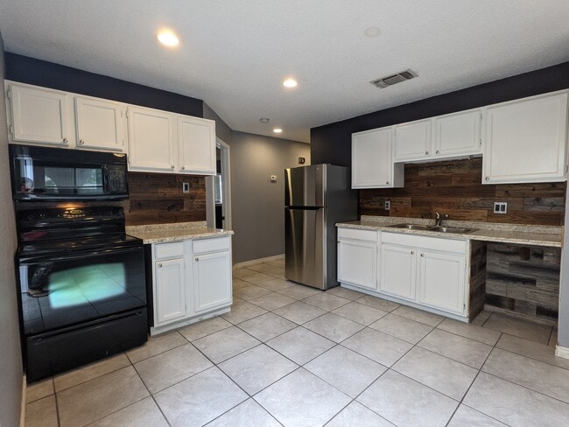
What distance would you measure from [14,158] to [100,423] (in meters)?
1.84

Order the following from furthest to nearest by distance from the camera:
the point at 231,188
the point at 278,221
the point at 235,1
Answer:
the point at 278,221
the point at 231,188
the point at 235,1

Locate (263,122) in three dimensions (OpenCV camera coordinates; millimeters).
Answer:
(-319, -1407, 4312)

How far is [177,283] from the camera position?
2.59 meters

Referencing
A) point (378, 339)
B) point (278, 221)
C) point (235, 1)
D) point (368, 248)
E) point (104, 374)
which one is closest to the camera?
point (235, 1)

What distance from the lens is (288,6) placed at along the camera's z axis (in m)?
1.71

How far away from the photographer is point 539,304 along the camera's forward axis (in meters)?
2.74

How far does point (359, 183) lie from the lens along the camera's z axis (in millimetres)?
3812

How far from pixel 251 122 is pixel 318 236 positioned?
6.69 feet

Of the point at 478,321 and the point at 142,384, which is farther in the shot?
the point at 478,321

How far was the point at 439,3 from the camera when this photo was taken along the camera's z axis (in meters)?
1.69

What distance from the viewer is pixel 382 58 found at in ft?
7.75

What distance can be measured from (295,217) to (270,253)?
169 centimetres

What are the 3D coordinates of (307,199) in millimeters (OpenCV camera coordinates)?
(316, -197, 3783)

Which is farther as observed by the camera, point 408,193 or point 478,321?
point 408,193

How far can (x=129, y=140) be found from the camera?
2539mm

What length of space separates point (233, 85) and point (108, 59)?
109cm

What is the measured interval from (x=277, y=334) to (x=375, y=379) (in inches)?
36.9

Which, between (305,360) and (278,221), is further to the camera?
(278,221)

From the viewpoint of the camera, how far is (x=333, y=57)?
2.35m

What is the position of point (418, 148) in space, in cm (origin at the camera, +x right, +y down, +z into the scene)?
(155, -75, 320)

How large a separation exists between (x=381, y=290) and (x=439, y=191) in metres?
1.39

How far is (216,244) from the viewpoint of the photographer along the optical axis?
2.84 m
